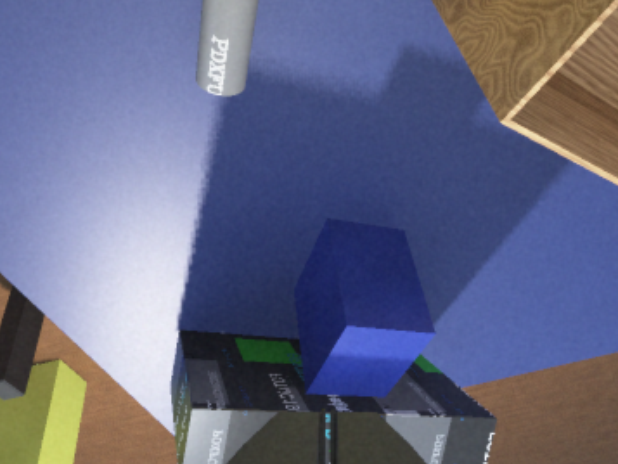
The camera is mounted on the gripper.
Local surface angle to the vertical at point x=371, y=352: 90°
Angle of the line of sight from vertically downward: 47°
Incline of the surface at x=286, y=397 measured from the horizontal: 54°
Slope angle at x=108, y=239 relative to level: 0°
